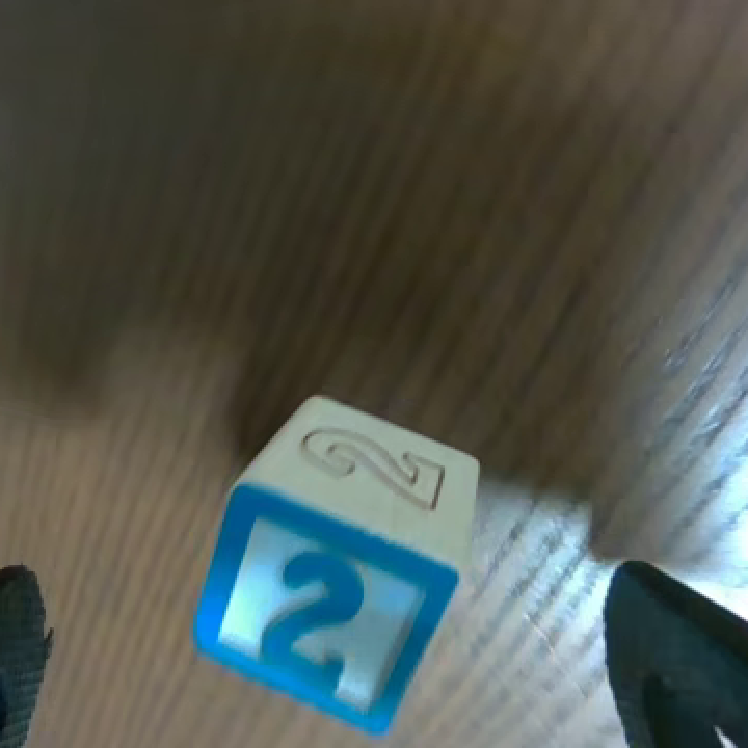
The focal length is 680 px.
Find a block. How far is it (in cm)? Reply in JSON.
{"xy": [343, 547], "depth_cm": 7.9}
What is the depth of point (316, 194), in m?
0.098
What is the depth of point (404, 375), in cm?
10.3
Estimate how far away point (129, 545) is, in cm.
13.1
